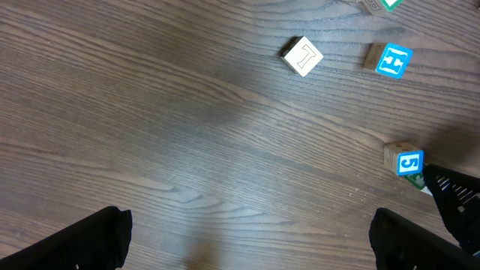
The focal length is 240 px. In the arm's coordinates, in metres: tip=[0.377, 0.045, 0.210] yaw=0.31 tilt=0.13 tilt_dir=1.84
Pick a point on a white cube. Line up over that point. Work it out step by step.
White cube: at (302, 56)
Going straight down, the gripper lands at: (239, 106)
Error right in the image ≈ 0.064 m
Error up in the image ≈ 0.060 m
Image right, in the arm's axes = (cos(yaw), sin(yaw)) = (cos(0.31), sin(0.31)) = (0.952, 0.305)
Image up, in the arm's axes = (-sin(yaw), cos(yaw)) = (-0.305, 0.952)
Move = error right × image right + error up × image up = 0.064 × (0.952, 0.305) + 0.060 × (-0.305, 0.952) = (0.043, 0.077) m
Target = tip + move = (0.377, 0.045) + (0.043, 0.077) = (0.420, 0.122) m
Distance to move = √(0.043² + 0.077²) = 0.088 m
Already lined up (within 0.02 m)? 0.088 ≥ 0.02, so no
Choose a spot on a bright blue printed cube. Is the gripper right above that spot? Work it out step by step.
Bright blue printed cube: at (388, 56)
Going straight down, the gripper lands at: (239, 106)
Error right in the image ≈ 0.155 m
Error up in the image ≈ 0.062 m
Image right, in the arm's axes = (cos(yaw), sin(yaw)) = (cos(0.31), sin(0.31)) = (0.952, 0.305)
Image up, in the arm's axes = (-sin(yaw), cos(yaw)) = (-0.305, 0.952)
Move = error right × image right + error up × image up = 0.155 × (0.952, 0.305) + 0.062 × (-0.305, 0.952) = (0.129, 0.106) m
Target = tip + move = (0.377, 0.045) + (0.129, 0.106) = (0.506, 0.151) m
Distance to move = √(0.129² + 0.106²) = 0.167 m
Lined up (within 0.02 m)? 0.167 ≥ 0.02, so no
